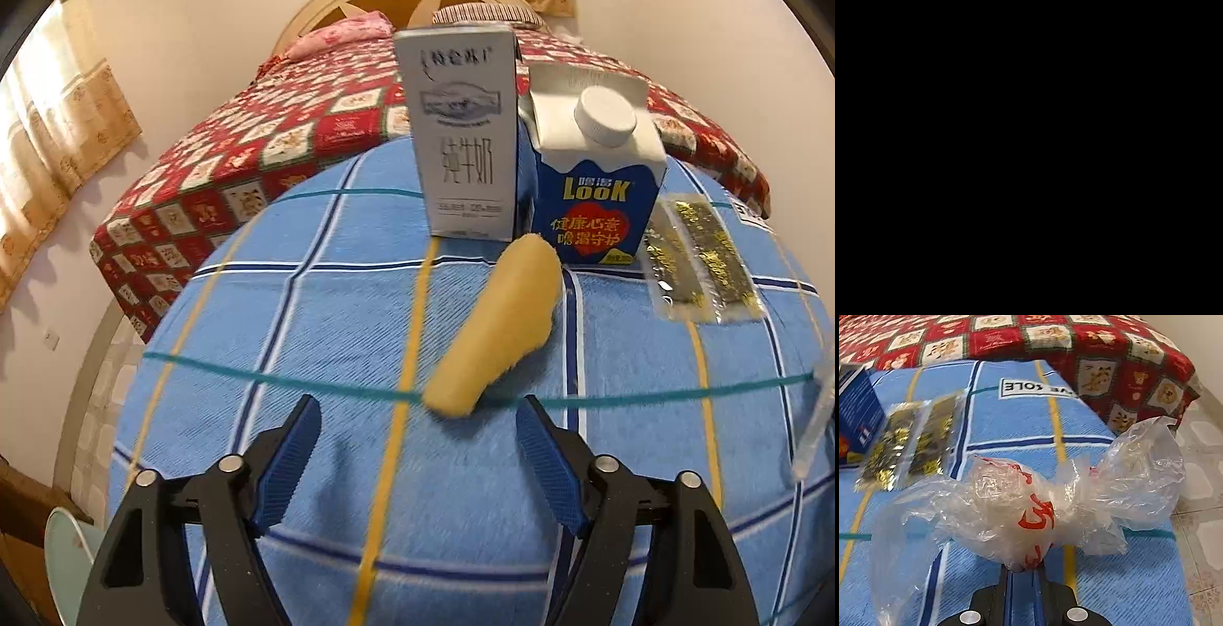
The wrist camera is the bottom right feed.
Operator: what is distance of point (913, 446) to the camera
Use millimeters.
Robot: 226 millimeters
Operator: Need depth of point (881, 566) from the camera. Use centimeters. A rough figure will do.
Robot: 11 centimeters
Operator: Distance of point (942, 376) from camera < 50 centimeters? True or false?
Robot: true
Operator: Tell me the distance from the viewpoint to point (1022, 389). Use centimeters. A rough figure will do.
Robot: 26 centimeters
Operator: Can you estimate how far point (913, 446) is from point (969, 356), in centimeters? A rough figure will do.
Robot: 26 centimeters
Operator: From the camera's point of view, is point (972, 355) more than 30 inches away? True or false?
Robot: false
